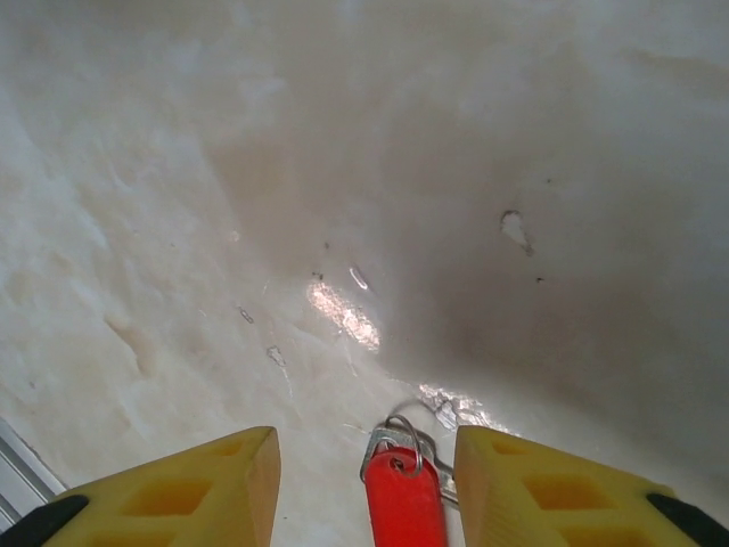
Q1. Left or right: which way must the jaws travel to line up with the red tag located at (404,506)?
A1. right

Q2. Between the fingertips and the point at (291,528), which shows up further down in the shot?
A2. the point at (291,528)

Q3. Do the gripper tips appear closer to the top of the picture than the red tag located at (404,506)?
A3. yes

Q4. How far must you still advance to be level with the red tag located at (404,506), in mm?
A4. 19

